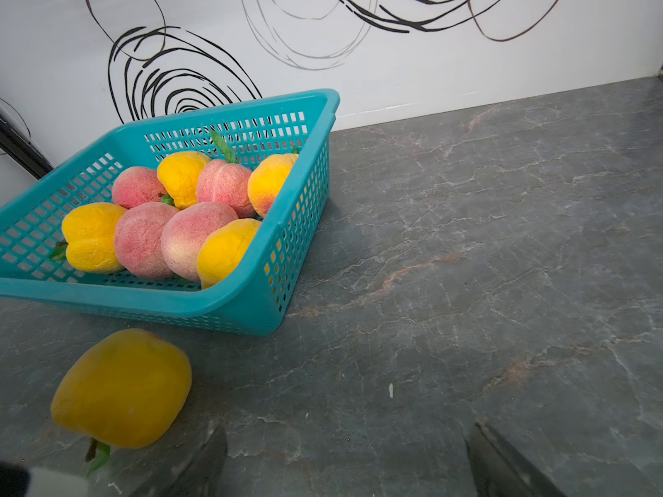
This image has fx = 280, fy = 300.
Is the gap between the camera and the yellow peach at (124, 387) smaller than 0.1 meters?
no

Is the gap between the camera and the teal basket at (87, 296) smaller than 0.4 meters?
yes

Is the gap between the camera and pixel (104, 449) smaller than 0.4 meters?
yes

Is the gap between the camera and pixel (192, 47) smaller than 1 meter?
yes

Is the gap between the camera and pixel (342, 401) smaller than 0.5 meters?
yes

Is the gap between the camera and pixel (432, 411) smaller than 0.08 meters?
no

